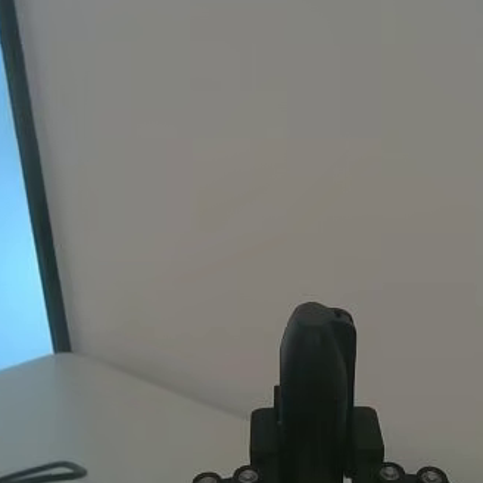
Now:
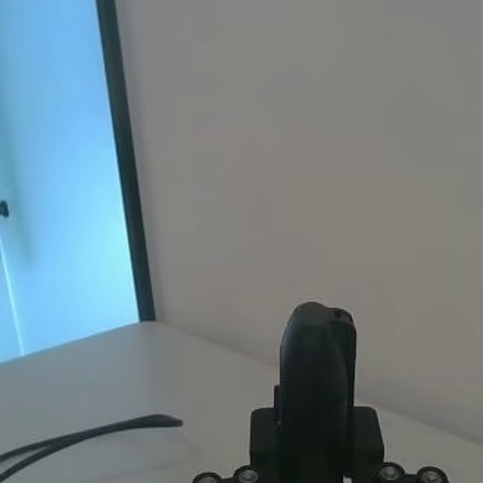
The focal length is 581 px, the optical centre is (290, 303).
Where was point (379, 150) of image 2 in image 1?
[295, 174]
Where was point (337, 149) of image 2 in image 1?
[254, 172]
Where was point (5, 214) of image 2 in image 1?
out of view
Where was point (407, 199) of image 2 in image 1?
[325, 224]
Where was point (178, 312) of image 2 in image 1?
[96, 342]
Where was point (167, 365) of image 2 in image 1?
[80, 402]
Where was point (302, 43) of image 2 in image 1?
[214, 62]
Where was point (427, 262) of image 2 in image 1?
[348, 289]
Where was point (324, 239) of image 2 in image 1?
[243, 265]
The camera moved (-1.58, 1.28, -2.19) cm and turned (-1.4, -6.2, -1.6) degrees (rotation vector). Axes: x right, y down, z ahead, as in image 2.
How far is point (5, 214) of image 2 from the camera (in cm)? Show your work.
In image 1: out of view, so can't triangulate
Depth ≈ 122.2 cm
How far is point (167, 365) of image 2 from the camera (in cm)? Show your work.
In image 1: (80, 402)
Lens distortion: small
Corrected for the turn = (80, 402) rotated by (1.4, 6.2, 1.6) degrees = (147, 380)
Shift in x = 147 - 167 = -20 px
Pixels from centre = 147 - 290 = -143 px
Depth = (focal length × move right - pixels from centre × move ahead) / shift = (581 × (-1.58) - (-143) × (-2.19)) / (-20) = (-917.98 - 313.17) / (-20) = -1231.15 / (-20) = 61.6 cm
